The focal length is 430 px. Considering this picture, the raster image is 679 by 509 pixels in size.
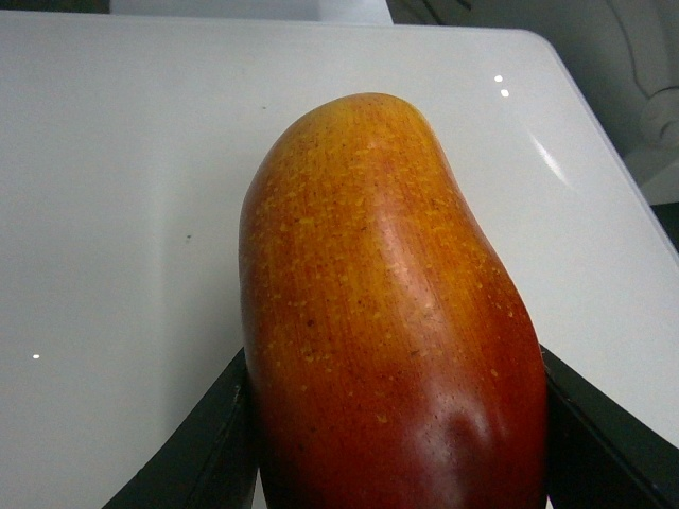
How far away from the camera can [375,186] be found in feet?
0.24

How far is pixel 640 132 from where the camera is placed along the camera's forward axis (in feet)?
0.78

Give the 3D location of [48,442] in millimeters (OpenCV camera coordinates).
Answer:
(-85, 50, 119)

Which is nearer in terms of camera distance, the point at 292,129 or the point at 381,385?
the point at 381,385

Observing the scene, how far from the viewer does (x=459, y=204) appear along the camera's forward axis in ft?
0.27

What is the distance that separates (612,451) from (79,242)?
0.16 metres

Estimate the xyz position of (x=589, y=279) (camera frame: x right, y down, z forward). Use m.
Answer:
(0.104, 0.007, 0.185)

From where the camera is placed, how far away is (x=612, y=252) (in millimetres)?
194

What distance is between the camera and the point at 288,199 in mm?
77

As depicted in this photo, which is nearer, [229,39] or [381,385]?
[381,385]

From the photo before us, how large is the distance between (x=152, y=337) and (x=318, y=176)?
9.2cm

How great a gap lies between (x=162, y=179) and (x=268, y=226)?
4.29 inches

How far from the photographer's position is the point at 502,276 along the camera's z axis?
0.263ft

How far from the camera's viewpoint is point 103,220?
6.02 inches

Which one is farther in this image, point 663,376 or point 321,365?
point 663,376

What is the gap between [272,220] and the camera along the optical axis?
0.251 ft

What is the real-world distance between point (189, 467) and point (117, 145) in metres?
0.15
